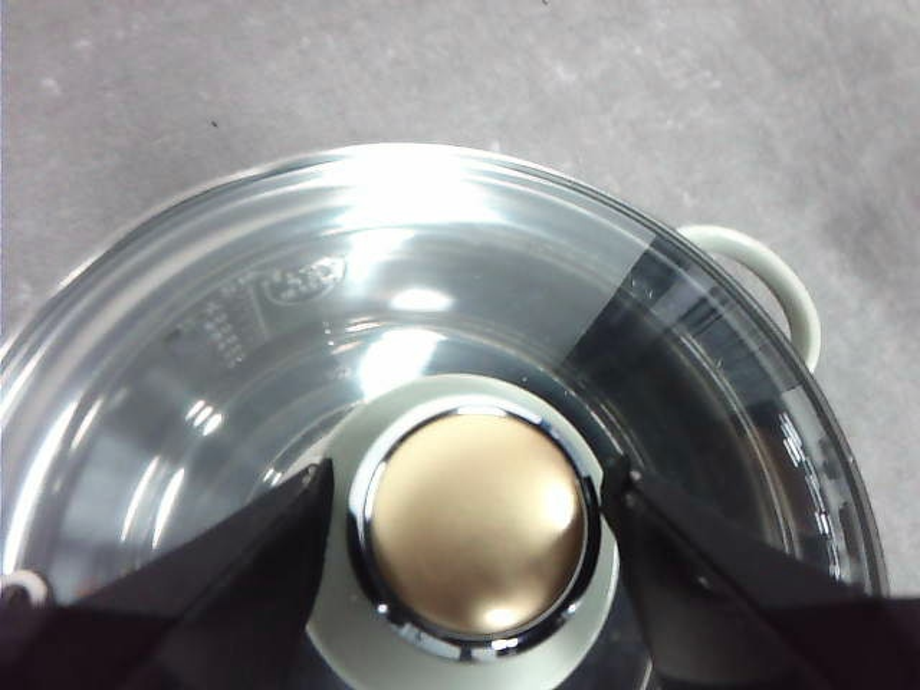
**From what the wrist cam shows, up or down to be dead-on the lid at (318, 283)?**
up

**From what the wrist cam shows, up or down to be dead-on the pot handle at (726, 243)?**
up

**How far must you still advance to be level with the lid at (318, 283)?**
9.3 centimeters

**What's the depth of the round knob in this frame?**
11.6 centimeters

